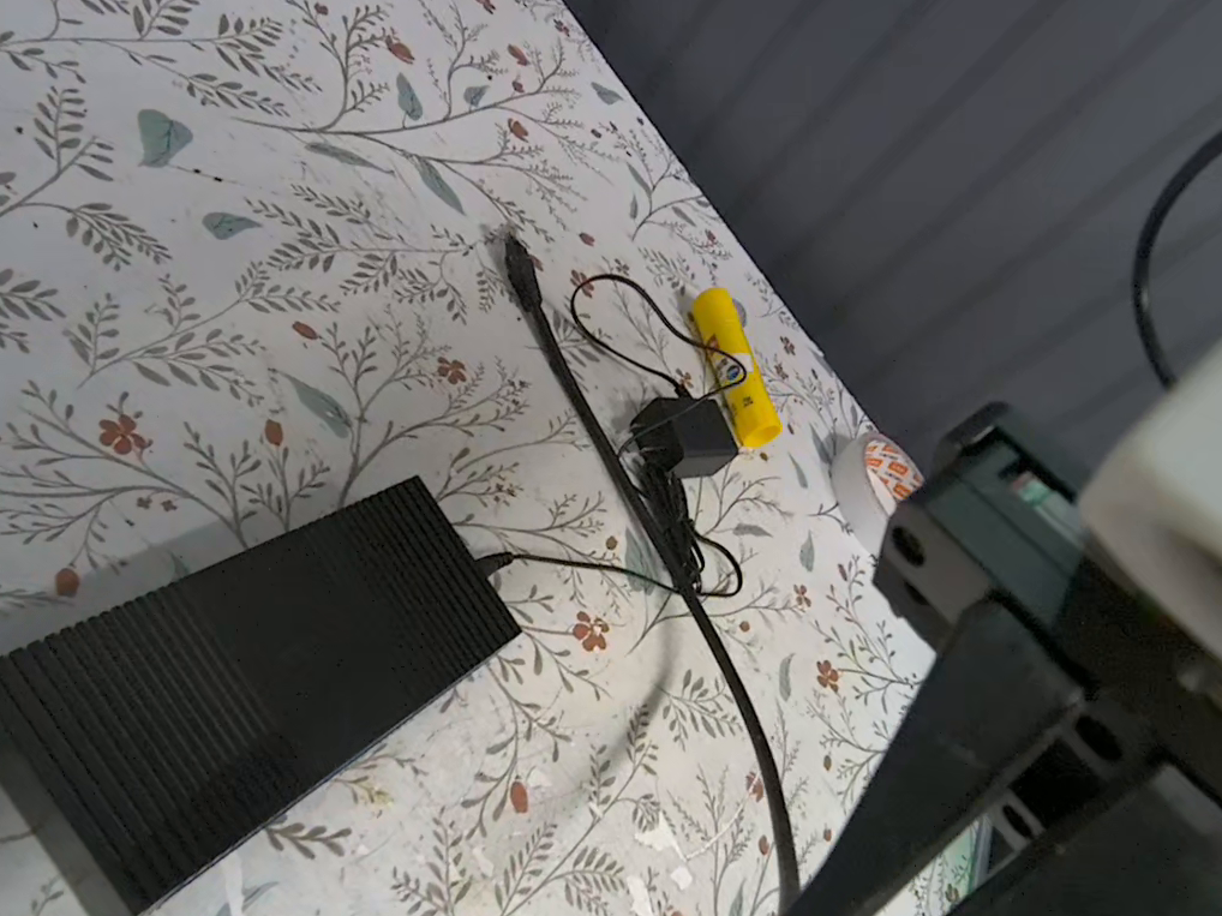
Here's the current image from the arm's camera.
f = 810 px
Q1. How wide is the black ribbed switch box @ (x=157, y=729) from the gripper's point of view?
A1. 6.5 centimeters

